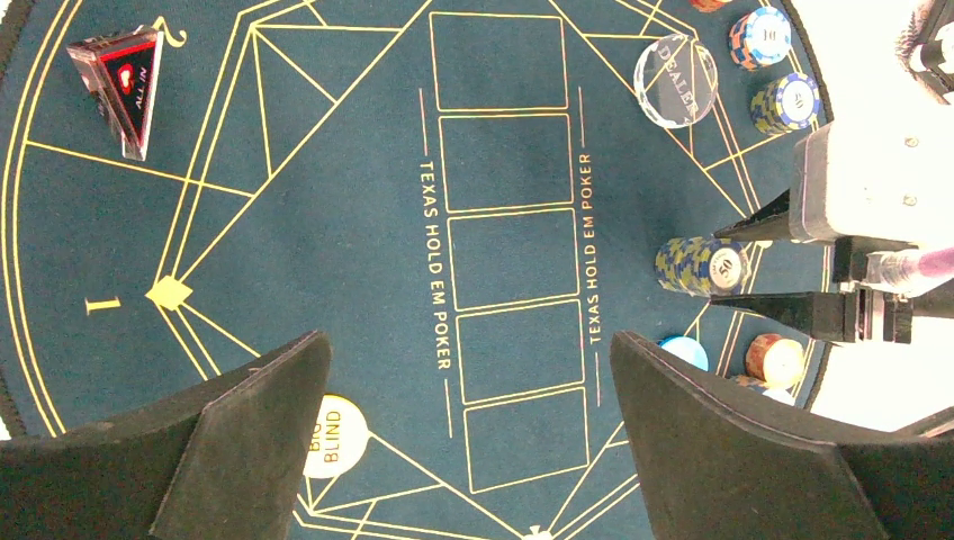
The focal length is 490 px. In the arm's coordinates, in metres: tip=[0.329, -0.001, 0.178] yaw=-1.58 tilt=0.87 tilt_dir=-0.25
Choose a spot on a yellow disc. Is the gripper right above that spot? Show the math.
Yellow disc: pixel (339, 438)
Spot straight below the gripper: (405, 294)
Error right in the image ≈ -0.041 m
Error up in the image ≈ -0.086 m
Image right, in the arm's axes = (cos(yaw), sin(yaw)) = (cos(-1.58), sin(-1.58)) = (-0.009, -1.000)
Image up, in the arm's axes = (-sin(yaw), cos(yaw)) = (1.000, -0.009)
Move = error right * image right + error up * image up = -0.041 * (-0.009, -1.000) + (-0.086) * (1.000, -0.009) = (-0.086, 0.042) m
New position = tip + move = (0.329, -0.001) + (-0.086, 0.042) = (0.243, 0.041) m
Length of the move = sqrt((-0.086)^2 + 0.042^2) = 0.096 m
Lined up (within 0.02 m)? 0.096 >= 0.02, so no
